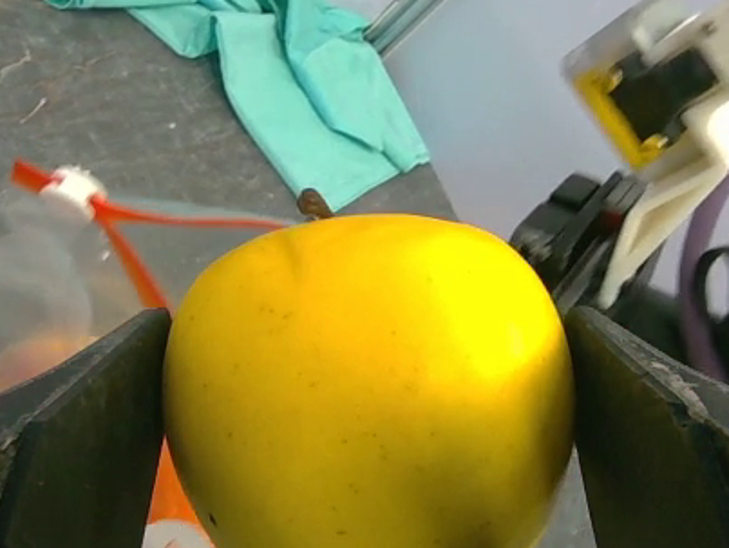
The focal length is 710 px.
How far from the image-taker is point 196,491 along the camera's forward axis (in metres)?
0.12

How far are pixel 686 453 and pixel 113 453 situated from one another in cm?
8.4

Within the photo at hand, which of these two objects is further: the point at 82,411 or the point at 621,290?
the point at 621,290

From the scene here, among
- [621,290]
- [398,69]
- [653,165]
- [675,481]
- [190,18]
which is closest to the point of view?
[675,481]

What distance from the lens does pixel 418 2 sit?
2.965 feet

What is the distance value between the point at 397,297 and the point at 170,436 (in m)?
0.05

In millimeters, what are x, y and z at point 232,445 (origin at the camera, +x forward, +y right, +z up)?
(111, -20, -26)

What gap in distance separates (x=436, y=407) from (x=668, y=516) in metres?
0.04

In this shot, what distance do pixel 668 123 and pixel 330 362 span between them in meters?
0.11

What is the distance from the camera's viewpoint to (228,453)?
0.11 metres

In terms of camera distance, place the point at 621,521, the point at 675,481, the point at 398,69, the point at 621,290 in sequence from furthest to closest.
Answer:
1. the point at 398,69
2. the point at 621,290
3. the point at 621,521
4. the point at 675,481

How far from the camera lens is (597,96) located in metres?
0.17

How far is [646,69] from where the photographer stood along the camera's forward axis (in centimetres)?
16.0

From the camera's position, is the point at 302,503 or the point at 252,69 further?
the point at 252,69

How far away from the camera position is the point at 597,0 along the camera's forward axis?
30.32 inches

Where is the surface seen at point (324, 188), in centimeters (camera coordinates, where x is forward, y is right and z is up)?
(70.0, -3.9, 8.5)

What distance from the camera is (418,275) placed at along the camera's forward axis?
0.373 feet

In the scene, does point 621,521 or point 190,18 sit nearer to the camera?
point 621,521

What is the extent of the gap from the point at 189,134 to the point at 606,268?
1.613 ft

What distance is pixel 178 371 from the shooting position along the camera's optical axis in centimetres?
12.2

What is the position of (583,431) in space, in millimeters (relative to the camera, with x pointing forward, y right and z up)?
(136, 42, -30)

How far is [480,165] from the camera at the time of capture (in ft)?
2.88

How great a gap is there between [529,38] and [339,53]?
0.750 feet
